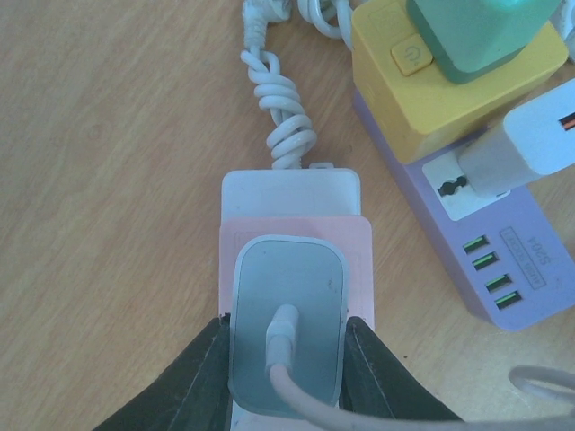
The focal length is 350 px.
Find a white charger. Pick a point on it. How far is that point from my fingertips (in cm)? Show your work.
Where the fingertips would meet: at (287, 338), depth ≈ 9.5 cm
White charger: at (530, 145), depth ≈ 13.2 cm
Forward = object depth - fingertip depth = 13.2 - 9.5 = 3.7 cm
Right of the fingertips ≈ 9.2 cm
Down from the fingertips ≈ -5.9 cm
Total distance = sqrt(forward^2 + right^2 + down^2) = sqrt(3.7^2 + 9.2^2 + (-5.9)^2) = 11.5 cm
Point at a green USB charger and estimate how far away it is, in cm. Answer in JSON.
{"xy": [472, 36], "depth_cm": 10.3}
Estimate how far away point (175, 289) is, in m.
0.23
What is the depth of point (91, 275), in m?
0.24
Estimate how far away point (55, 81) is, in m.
0.26
